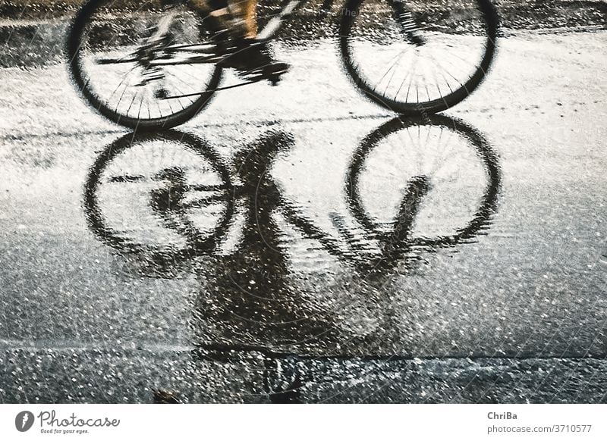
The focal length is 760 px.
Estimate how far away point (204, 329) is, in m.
3.260
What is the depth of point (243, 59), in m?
3.243
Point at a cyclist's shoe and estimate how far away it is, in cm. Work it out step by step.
Location: (253, 60)
Opposite edges: (226, 51), (286, 71)
Apparent size = sqrt((286 - 226)^2 + (71 - 51)^2) = 63 px
Actual size: about 27.0 cm
Distance from the camera = focal length * actual size / apparent size = 760 * 27.0 / 63 = 325.7 cm
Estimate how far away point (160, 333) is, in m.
3.242
